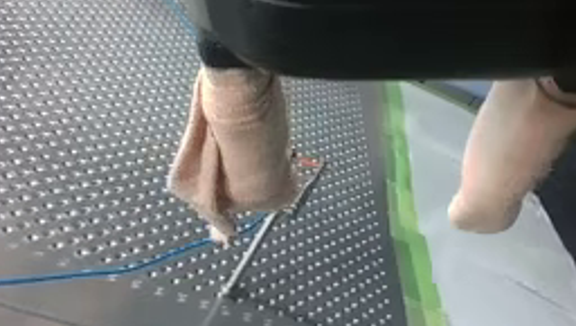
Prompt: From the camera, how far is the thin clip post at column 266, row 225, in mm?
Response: 587 mm

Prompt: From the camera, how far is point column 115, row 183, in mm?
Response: 670 mm

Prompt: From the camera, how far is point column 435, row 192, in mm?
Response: 934 mm

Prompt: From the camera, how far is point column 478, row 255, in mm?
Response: 863 mm

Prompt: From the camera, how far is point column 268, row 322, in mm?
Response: 621 mm

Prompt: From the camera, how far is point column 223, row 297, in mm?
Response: 620 mm

